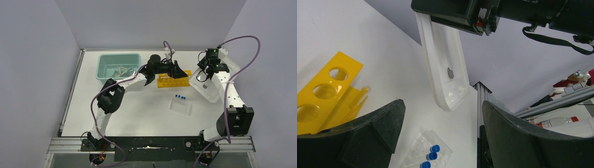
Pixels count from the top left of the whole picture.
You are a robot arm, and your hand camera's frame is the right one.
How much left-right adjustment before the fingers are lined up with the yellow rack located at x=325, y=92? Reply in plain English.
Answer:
With respect to the gripper tips, the lateral displacement of the yellow rack located at x=325, y=92 is 155 millimeters to the left.
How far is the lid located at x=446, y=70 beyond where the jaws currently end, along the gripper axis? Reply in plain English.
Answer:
In the gripper's forward direction, the gap from the tips to the lid located at x=446, y=70 measures 117 millimeters.
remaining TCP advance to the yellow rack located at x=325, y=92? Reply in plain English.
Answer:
Along the gripper's pointing direction, the yellow rack located at x=325, y=92 lies ahead of the fingertips by 34 millimeters.
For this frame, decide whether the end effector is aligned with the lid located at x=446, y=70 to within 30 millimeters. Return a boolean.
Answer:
false
